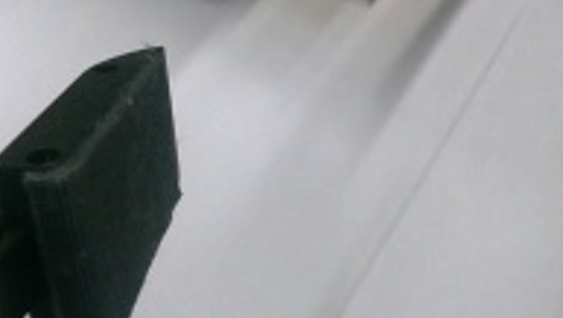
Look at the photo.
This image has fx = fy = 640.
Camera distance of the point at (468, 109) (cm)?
22.3
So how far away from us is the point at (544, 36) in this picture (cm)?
24.1
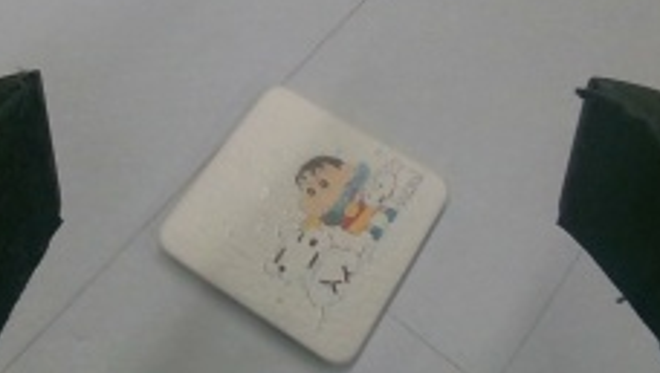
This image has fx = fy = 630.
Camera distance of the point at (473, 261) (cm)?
16.8
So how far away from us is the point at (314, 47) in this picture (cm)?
19.0
